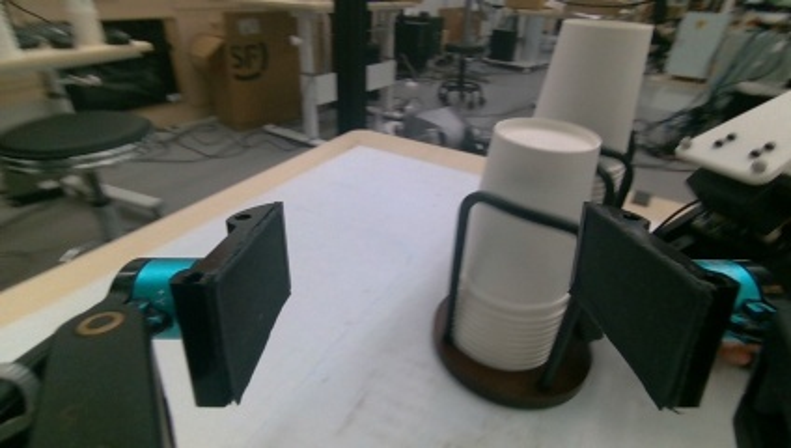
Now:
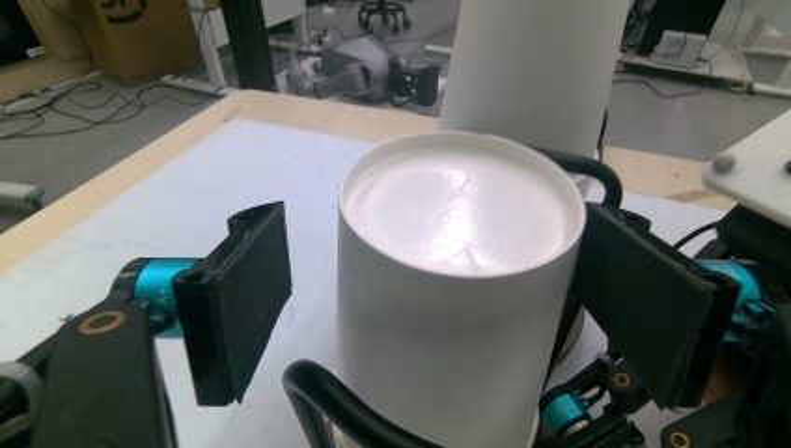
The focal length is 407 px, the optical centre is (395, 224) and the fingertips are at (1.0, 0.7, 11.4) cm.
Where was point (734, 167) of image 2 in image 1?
[691, 145]
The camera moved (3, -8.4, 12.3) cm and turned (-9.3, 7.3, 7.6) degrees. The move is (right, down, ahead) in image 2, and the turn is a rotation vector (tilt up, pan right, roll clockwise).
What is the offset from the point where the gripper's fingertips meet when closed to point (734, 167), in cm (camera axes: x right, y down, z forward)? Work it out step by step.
Match in image 1: (691, 145)
Lens distortion: small
With the camera's turn undone = (691, 145) rotated by (9.3, -7.3, -7.6) degrees = (614, 48)
Shift in x = 614 − 734 = -120 px
Pixels from centre = 614 − 395 = 219 px
Depth = (focal length × move right − pixels from centre × move ahead) / shift = (407 × 3 − 219 × 12.3) / (-120) = (1221 − 2693.7) / (-120) = -1472.7 / (-120) = 12.3 cm
Right of the camera = (x − centre x) × depth / focal length = (734 − 395) × 12.3 / 407 = 10.2 cm
Down from the camera = (y − centre y) × depth / focal length = (167 − 224) × 12.3 / 407 = -1.7 cm
Offset = (right, down, depth) − fingertips = (10.2, -1.7, 12.3) − (1.0, 0.7, 11.4) = (9.2, -2.4, 0.9) cm
Is that point where the fingertips would close? no
